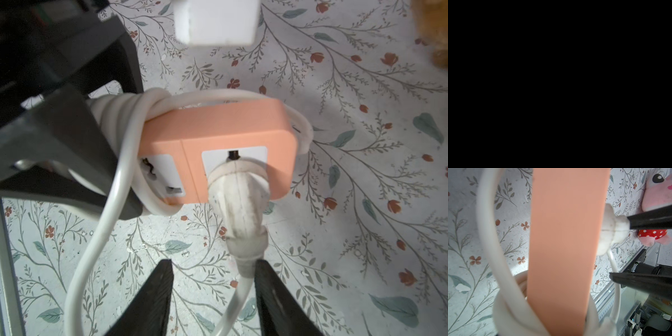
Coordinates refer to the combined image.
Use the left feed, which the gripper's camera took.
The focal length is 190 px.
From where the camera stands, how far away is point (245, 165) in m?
0.09

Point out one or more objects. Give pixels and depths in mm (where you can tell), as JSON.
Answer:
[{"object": "white cord", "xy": [101, 237]}, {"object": "strip", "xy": [223, 128], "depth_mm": 92}]

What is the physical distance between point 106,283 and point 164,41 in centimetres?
33.0

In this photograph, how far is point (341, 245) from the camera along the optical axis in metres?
0.19

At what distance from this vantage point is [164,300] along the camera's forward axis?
0.08 metres

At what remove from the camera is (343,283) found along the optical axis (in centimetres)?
18.0

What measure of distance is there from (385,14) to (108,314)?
466 millimetres

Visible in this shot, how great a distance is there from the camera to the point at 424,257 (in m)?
0.17

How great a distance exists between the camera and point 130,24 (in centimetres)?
32.1

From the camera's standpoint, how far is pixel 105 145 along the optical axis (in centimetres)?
7.8

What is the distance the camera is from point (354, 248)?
0.18 metres

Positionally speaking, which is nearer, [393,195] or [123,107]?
[123,107]

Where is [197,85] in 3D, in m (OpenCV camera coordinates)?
(-0.039, -0.110, 0.263)

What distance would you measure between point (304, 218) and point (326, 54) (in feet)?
0.62

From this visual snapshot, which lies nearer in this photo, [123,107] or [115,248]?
[123,107]

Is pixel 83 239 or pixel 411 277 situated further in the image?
pixel 83 239

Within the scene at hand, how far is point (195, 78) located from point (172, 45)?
0.08 meters

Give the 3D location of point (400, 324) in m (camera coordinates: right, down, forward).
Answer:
(0.145, 0.121, 0.167)
